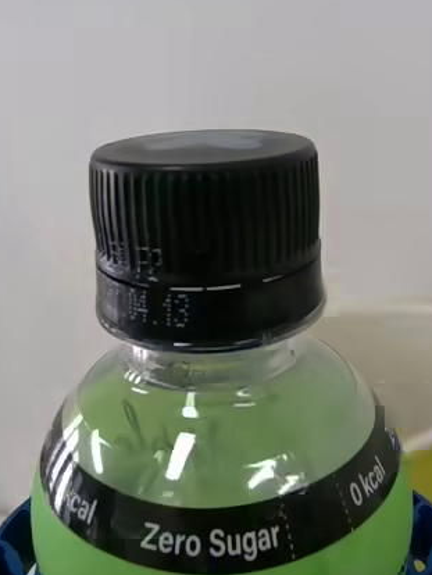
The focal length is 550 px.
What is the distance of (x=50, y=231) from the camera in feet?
1.58

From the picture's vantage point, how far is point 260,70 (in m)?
0.35

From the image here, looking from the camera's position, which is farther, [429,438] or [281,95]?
[281,95]

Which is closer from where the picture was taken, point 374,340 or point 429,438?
point 429,438

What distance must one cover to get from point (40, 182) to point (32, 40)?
0.364 feet

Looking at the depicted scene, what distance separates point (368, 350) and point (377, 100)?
159 millimetres

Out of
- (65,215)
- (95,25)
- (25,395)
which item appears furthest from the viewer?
(25,395)

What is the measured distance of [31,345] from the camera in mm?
545

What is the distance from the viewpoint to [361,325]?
1.182 feet

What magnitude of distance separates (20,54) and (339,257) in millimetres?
289

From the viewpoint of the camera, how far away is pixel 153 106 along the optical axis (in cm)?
39.3

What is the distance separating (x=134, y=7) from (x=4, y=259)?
259 millimetres

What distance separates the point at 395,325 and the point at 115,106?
0.835 feet

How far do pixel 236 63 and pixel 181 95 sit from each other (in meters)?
0.05

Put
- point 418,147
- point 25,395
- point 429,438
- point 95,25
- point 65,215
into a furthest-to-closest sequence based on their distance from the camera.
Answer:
point 25,395
point 65,215
point 95,25
point 418,147
point 429,438

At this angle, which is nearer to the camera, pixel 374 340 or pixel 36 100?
pixel 374 340

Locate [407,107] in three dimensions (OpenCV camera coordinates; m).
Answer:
(0.113, -0.106, 0.319)

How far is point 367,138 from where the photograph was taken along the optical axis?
33.5 centimetres

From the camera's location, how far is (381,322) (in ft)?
1.16

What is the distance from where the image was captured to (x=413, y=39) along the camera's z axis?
12.06 inches

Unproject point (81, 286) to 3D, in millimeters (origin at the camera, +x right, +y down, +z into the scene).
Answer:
(-120, 0, 490)

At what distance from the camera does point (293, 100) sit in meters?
0.35

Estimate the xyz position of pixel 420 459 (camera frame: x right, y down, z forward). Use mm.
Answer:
(81, 68, 212)
